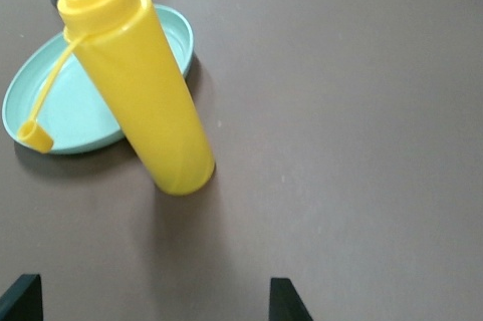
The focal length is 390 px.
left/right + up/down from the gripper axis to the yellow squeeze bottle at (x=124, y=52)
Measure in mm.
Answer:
left: 18 millimetres; up: 100 millimetres
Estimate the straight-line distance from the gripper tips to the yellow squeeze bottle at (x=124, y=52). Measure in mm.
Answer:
107 millimetres
